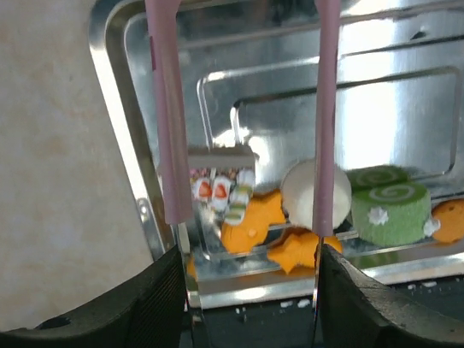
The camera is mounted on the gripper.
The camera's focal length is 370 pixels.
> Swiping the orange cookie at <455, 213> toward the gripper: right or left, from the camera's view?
Left
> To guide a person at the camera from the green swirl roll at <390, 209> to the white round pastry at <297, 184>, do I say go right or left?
Left
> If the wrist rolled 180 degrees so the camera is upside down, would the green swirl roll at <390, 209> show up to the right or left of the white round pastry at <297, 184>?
Left
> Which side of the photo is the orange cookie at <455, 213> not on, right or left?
Left
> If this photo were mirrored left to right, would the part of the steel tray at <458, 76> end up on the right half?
No
